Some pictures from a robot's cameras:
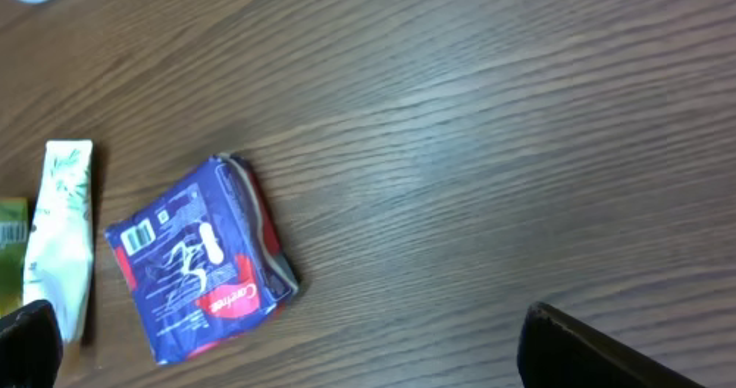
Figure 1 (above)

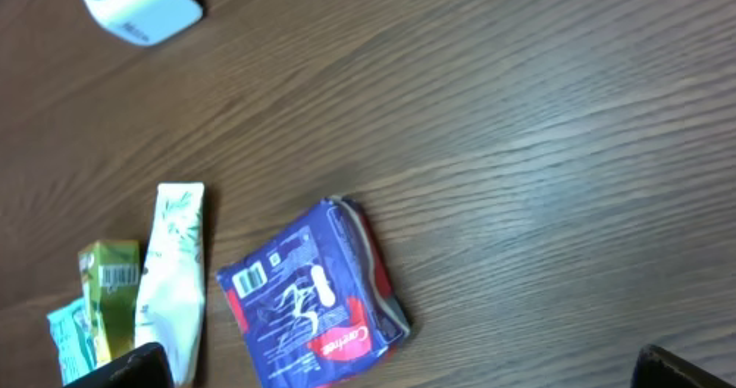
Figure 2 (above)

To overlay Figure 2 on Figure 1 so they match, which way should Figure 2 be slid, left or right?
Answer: left
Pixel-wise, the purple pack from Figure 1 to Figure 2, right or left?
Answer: right
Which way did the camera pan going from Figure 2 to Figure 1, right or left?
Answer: right
